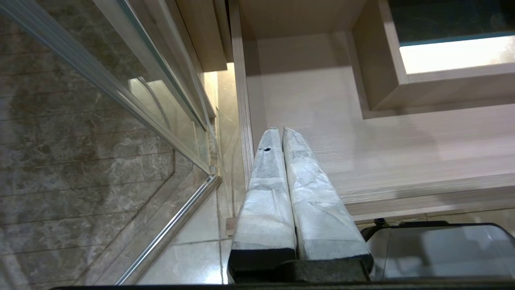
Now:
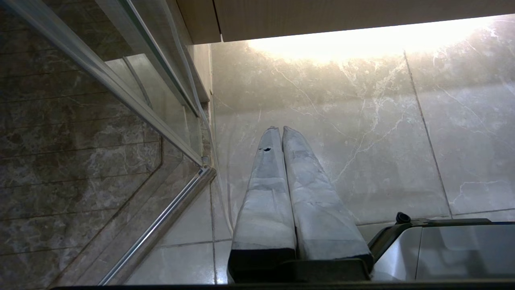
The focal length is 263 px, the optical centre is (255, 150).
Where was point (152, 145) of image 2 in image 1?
[165, 155]
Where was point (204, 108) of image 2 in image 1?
[211, 123]
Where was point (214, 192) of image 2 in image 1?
[220, 197]
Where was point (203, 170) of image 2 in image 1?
[211, 178]
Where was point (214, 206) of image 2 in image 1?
[220, 209]
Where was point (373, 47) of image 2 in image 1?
hidden
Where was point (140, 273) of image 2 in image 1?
[156, 267]
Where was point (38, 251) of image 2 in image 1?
[68, 248]
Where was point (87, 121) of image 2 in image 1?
[107, 133]
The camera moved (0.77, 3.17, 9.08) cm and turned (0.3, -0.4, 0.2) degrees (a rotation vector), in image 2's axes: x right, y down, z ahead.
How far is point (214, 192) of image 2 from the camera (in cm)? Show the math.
Same point in image 1: (220, 197)
Lens distortion: small
With the camera's turn undone = (220, 197) rotated by (-0.3, 0.4, -0.2) degrees = (222, 198)
Disparity in x = 222 − 214 = 8 px, too small to triangulate
Depth ≈ 64.2 cm
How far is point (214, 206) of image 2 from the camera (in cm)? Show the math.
Same point in image 1: (220, 209)
Lens distortion: small
With the camera's turn undone = (220, 209) rotated by (-0.3, 0.4, -0.2) degrees = (222, 211)
Disparity in x = 222 − 214 = 8 px, too small to triangulate
Depth ≈ 62.9 cm
